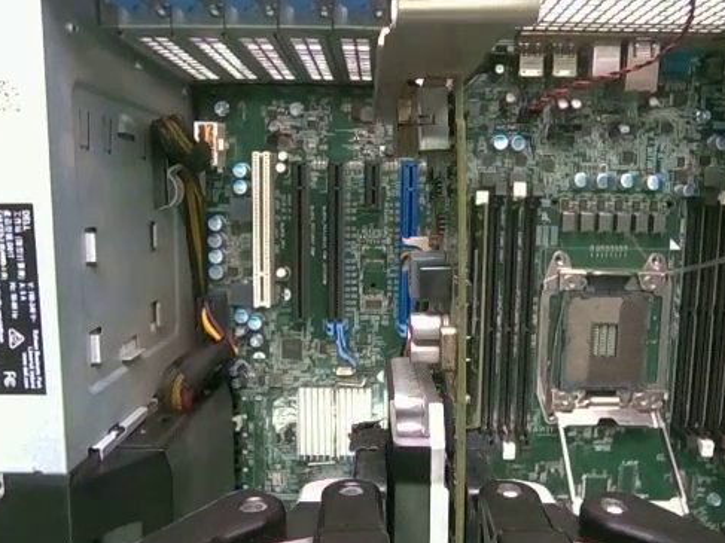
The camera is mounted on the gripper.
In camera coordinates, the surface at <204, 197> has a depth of 332 mm.
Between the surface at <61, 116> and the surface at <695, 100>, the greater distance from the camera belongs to the surface at <695, 100>.
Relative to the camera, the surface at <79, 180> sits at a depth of 214 mm.
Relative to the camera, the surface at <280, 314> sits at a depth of 343 mm.
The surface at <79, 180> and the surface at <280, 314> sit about 152 mm from each other.
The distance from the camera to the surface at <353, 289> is 341 mm.
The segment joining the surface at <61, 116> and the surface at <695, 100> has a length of 318 mm.
